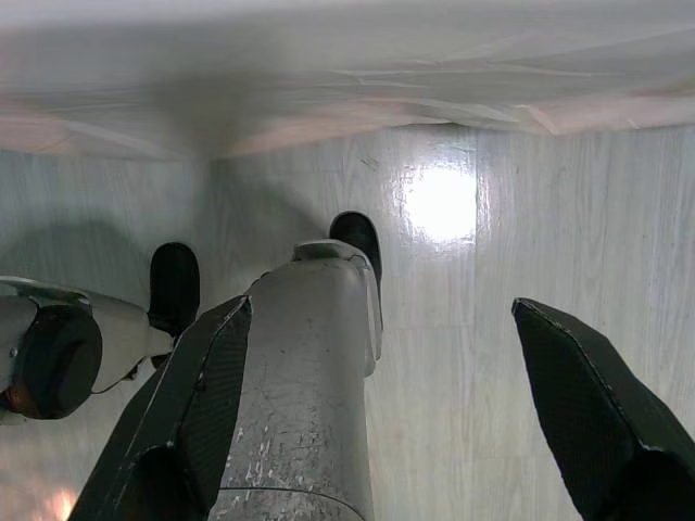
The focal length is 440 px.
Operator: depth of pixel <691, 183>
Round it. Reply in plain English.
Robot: 25 in, roughly.
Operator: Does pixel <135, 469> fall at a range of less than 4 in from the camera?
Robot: Yes.
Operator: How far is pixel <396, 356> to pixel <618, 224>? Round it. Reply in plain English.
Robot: Just about 15 in.
